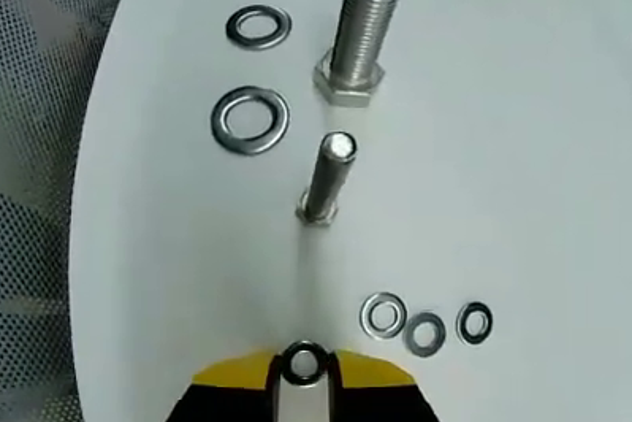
With an aperture of 2.9 inches, is the gripper too narrow for the washer at pixel column 258, row 145? True or false?
Answer: false
Considering the location of the larger steel bolt at pixel column 347, row 75, what displacement along the camera's left/right, up/down and forward/back would the washer at pixel column 258, row 145 need to reach it?
Answer: right 1.5 inches, up 1.2 inches and back 0.3 inches
